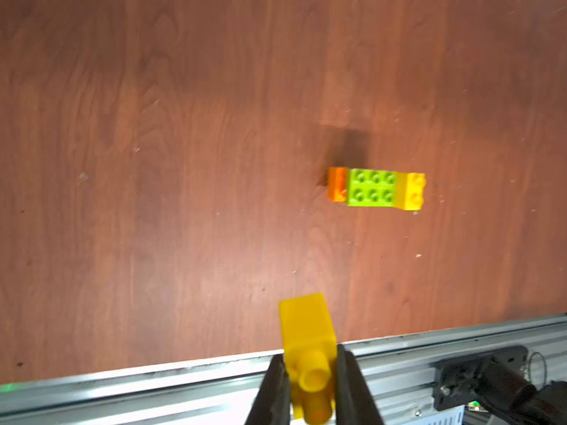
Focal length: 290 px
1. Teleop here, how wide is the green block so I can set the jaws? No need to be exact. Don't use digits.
thirty-three millimetres
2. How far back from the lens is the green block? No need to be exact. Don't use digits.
two hundred seventy-five millimetres
